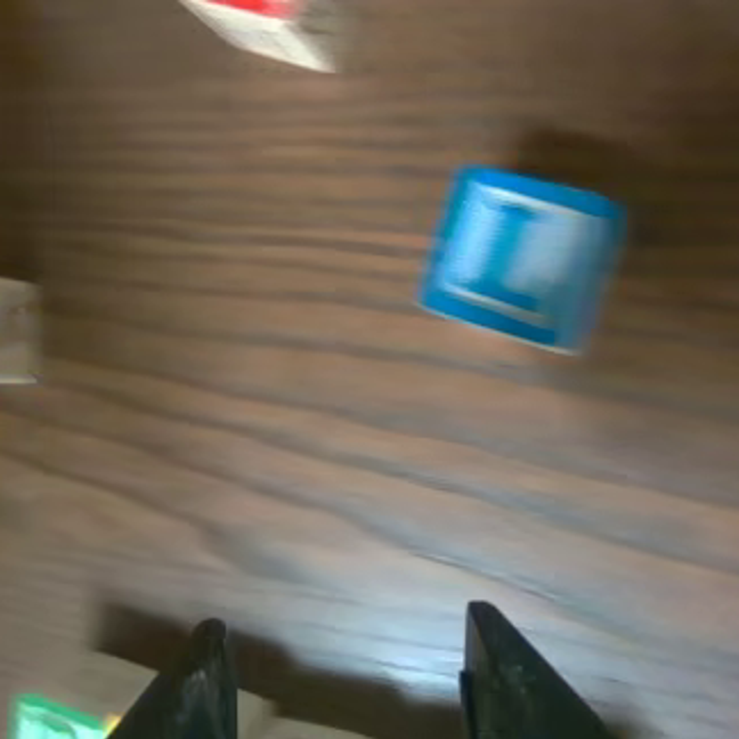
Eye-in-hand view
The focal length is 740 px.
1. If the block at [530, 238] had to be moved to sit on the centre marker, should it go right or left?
Left
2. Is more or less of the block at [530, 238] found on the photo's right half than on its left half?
More
